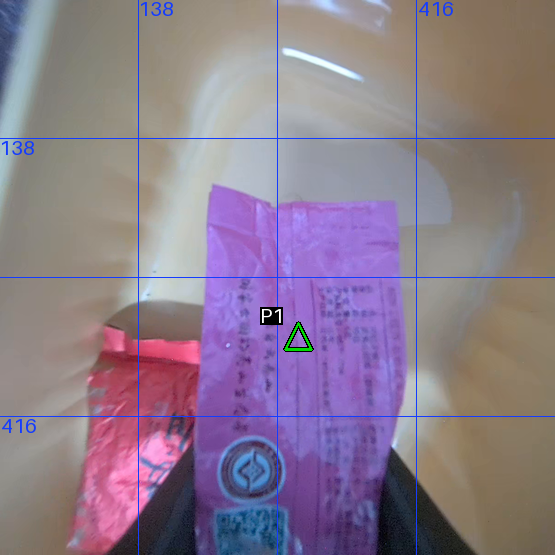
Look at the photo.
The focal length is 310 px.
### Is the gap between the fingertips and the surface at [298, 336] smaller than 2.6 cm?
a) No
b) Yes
a) No

